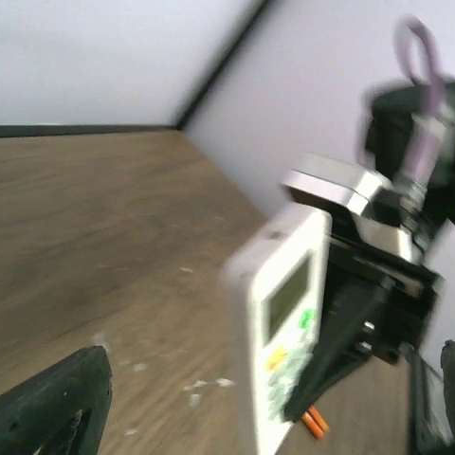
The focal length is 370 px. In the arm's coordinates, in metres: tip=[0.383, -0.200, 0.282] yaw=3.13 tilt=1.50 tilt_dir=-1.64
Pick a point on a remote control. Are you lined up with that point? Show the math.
Remote control: at (282, 332)
Spot straight below the gripper: below the picture
Offset right in the picture ≈ 0.022 m
Offset up in the picture ≈ 0.042 m
Picture right, in the arm's axes = (cos(yaw), sin(yaw)) = (cos(3.13), sin(3.13)) = (-1.000, 0.012)
Picture up, in the arm's axes = (-sin(yaw), cos(yaw)) = (-0.012, -1.000)
Move = offset right × picture right + offset up × picture up = 0.022 × (-1.000, 0.012) + 0.042 × (-0.012, -1.000) = (-0.023, -0.042) m
Target = tip + move = (0.383, -0.200) + (-0.023, -0.042) = (0.360, -0.242) m
Length of the move = √((-0.023)² + (-0.042)²) = 0.048 m
Lined up (within 0.02 m)? 0.048 ≥ 0.02, so no
